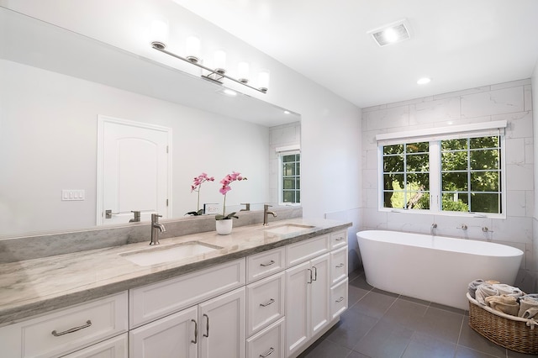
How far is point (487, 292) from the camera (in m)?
2.348
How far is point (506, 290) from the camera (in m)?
2.309
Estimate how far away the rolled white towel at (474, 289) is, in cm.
252.5
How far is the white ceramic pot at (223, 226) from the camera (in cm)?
191.5
